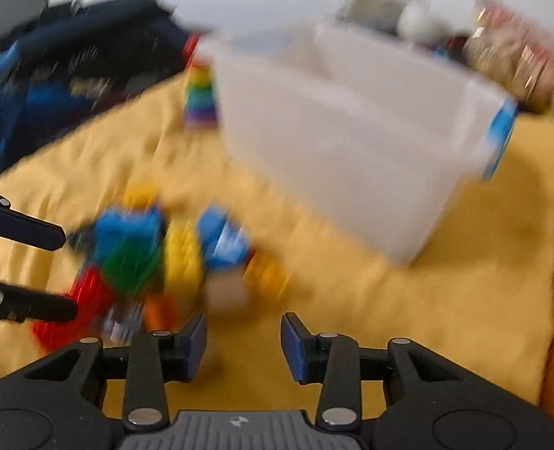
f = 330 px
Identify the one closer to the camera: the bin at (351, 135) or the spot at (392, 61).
Pretty sure it's the bin at (351, 135).
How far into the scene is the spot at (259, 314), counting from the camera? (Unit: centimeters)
22.9 centimeters, roughly.
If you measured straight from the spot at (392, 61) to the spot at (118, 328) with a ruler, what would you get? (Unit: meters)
approx 0.354 meters
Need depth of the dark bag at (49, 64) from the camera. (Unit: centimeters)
Somewhere near 42.9 centimeters.
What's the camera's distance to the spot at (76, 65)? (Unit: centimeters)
Looks like 86.0 centimeters.
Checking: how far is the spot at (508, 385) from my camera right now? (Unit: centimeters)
The spot at (508, 385) sits about 18.2 centimeters away.
